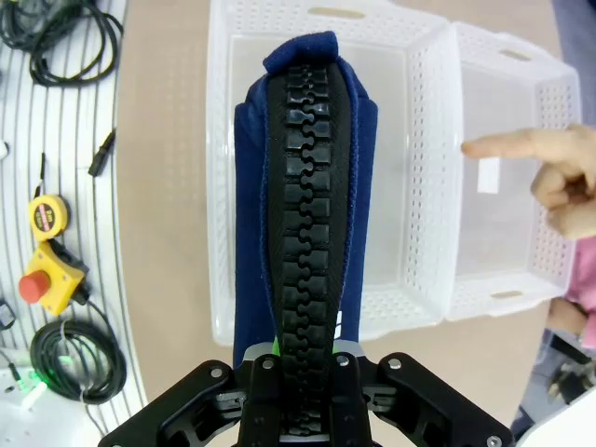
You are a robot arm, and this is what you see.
Depth reading at the red-buttoned box at (x=51, y=279) (centimeters)? Tell me briefly.
I'd estimate 37.0cm.

What's the distance from my viewpoint to the pouch at (x=298, y=186) (centimeters)? Tell me briefly.
That's 8.6cm.

The surface at (x=586, y=182) or the surface at (x=58, y=108), farther from camera? Tell me briefly.
Farther: the surface at (x=58, y=108)

From the camera, how far is the surface at (x=196, y=166) (centimeters)? Tell me briefly.
Looks like 31.1cm.

Depth to the surface at (x=66, y=204), please. Measure in centimeters. Tell me briefly.
That's 41.0cm.

